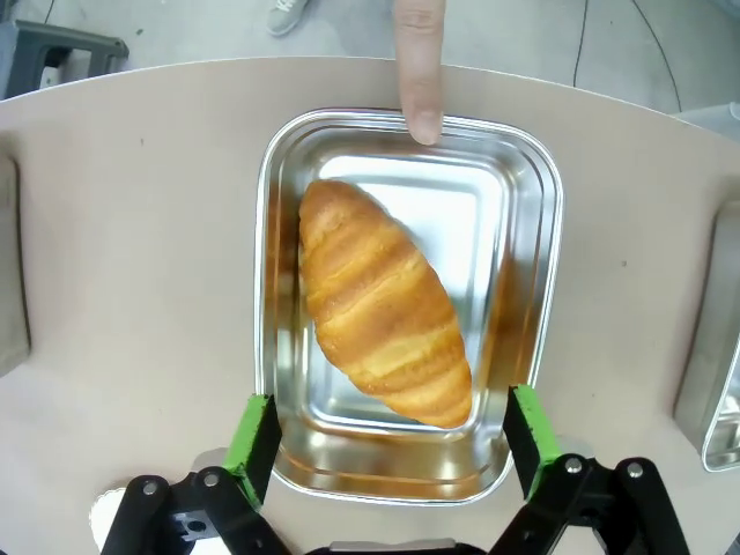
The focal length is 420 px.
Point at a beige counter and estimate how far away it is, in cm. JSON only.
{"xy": [138, 256], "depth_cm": 23.4}
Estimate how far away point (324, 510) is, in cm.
26.8
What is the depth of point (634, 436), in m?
0.243
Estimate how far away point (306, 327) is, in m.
0.234
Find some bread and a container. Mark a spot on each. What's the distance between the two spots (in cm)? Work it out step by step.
Bread: pixel (383, 303), depth ≈ 18.4 cm
Container: pixel (525, 290), depth ≈ 19.0 cm
Gap across the image ≈ 6.9 cm
Depth gap = 19.0 − 18.4 = 0.6 cm
Straight-line distance = √(gap across the image² + depth gap²) = √(6.9² + 0.6²) = 6.9 cm
